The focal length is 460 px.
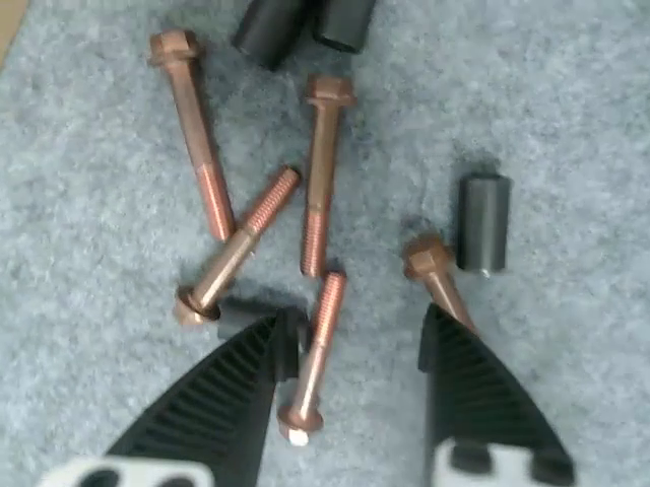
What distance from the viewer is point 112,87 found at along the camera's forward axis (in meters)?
0.17

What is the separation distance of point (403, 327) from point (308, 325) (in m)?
0.04

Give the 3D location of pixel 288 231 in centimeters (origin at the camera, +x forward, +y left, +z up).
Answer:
(18.5, 1.4, 0.5)

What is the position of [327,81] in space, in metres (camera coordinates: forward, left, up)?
(0.154, -0.001, 0.054)

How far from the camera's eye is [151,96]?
0.573 feet

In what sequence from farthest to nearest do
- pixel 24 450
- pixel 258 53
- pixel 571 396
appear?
pixel 24 450
pixel 571 396
pixel 258 53

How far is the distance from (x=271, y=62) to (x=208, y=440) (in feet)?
0.40

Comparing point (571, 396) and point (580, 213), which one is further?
point (571, 396)

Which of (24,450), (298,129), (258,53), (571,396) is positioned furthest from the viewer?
(24,450)

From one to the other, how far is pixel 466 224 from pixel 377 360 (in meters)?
0.07

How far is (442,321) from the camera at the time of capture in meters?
0.13

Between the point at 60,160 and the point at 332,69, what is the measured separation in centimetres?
11.4

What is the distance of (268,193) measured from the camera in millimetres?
174

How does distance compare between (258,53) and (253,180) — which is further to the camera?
(253,180)

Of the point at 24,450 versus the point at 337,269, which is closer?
the point at 337,269

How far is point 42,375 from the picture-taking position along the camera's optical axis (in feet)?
0.69

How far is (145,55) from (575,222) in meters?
0.17

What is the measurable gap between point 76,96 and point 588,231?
0.20 metres

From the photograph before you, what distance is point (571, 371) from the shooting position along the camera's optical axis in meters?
0.20

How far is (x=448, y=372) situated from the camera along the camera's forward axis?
0.11 m

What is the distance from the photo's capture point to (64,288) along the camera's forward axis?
0.652ft

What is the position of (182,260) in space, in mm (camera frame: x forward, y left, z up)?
(192, 59, -7)

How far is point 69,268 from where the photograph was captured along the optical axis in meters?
0.20
